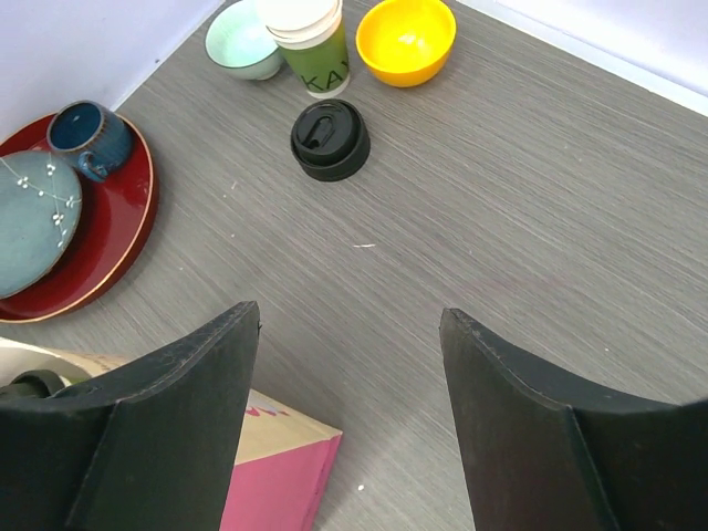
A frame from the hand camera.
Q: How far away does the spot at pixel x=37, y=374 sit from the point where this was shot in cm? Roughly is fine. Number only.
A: 27
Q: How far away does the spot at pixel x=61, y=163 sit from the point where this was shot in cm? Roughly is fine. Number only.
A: 56
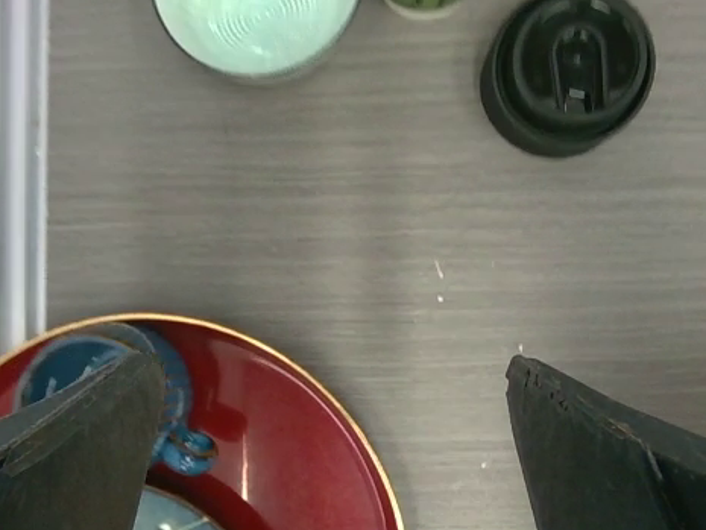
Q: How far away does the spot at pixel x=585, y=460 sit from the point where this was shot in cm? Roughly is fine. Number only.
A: 10
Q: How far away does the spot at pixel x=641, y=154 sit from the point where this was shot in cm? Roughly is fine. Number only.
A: 36
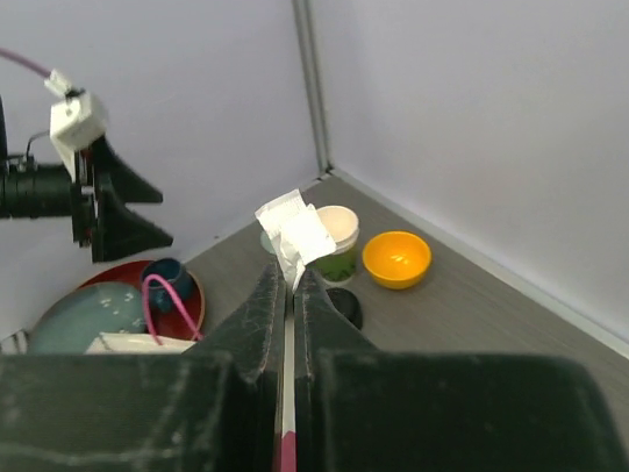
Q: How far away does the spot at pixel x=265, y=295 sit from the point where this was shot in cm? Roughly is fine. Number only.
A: 11
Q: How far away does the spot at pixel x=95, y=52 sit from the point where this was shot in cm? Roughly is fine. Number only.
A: 68
